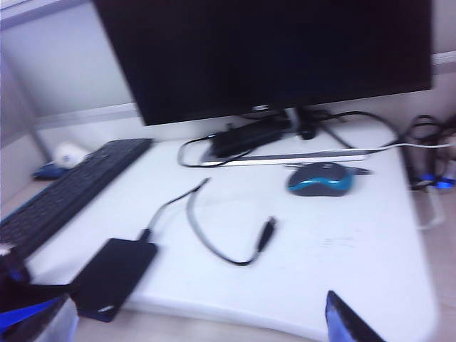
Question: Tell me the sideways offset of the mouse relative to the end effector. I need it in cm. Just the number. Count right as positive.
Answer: +12.3

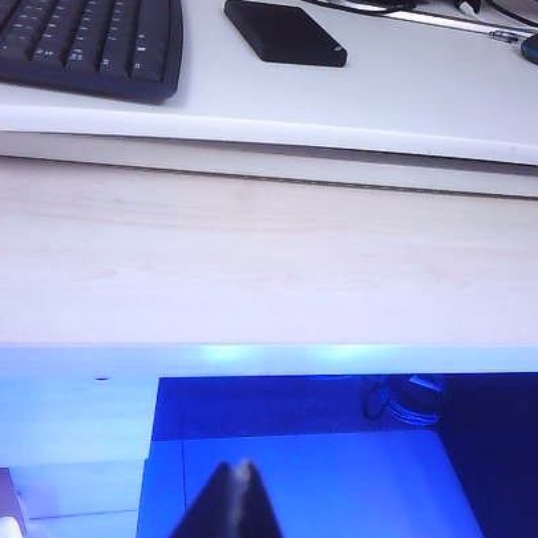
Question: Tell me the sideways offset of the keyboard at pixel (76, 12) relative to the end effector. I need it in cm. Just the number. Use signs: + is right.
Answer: -15.1

